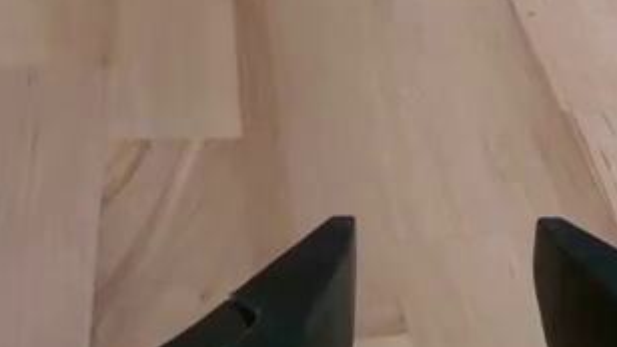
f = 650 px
Input: What depth does the camera see the point at (481, 131) at in centimetres? No need to be exact. Answer in JSON.
Output: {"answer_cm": 25}
Input: The point at (561, 181) vs the point at (51, 335), which is nearer the lens? Answer in JSON.
Output: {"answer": "point at (51, 335)"}
Input: What's the distance from my viewpoint to the point at (363, 77) in centimetres? No need to be exact. Answer in JSON.
Output: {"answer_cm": 26}
Input: In three-dimensional space, how far apart are the point at (19, 313) and the point at (363, 77) in centimetres? No need to be exact. Answer in JSON.
Output: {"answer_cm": 15}
Input: Depth of the point at (35, 231) from the viewer in centimetres? No need to be exact. Answer in JSON.
Output: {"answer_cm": 20}
Input: What's the camera depth reading for the point at (19, 313) in centimetres? No need to be exact. Answer in JSON.
Output: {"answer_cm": 19}
Input: Under 28 centimeters from the camera, the point at (435, 295)? Answer in JSON.
Output: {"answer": true}
